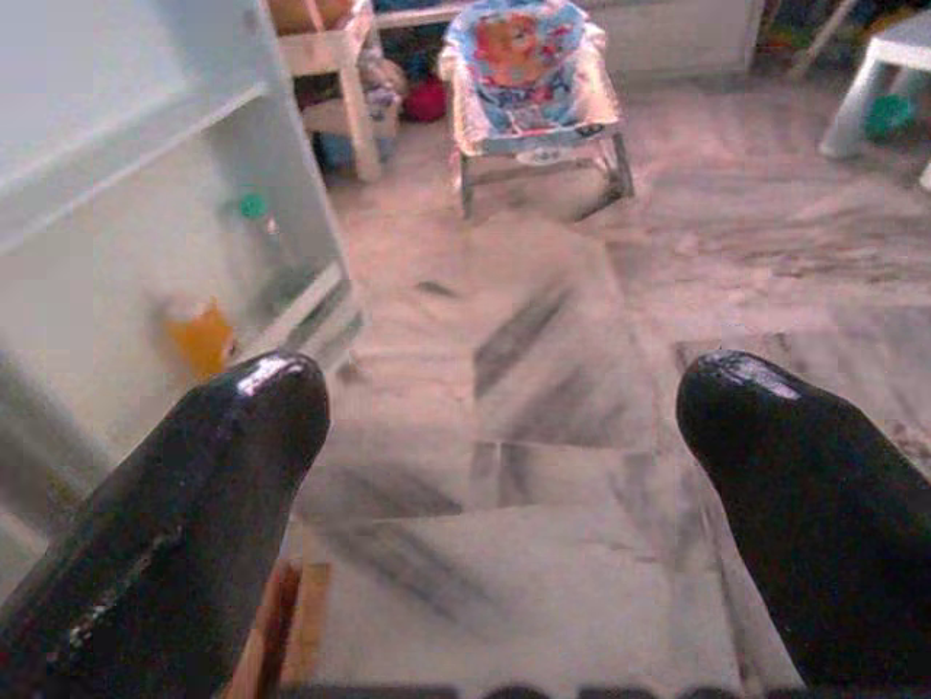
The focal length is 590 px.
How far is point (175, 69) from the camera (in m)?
0.542
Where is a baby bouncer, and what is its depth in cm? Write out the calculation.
Location: (528, 115)
Opposite edges: (453, 118), (614, 91)
Apparent span = √((614 - 453)² + (118 - 91)²) = 163 px
Actual span ≈ 38.7 cm
Depth = focal length · actual span / apparent span = 590 · 38.7 / 163 = 140.1 cm
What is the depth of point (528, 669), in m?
0.755
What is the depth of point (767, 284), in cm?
121.5
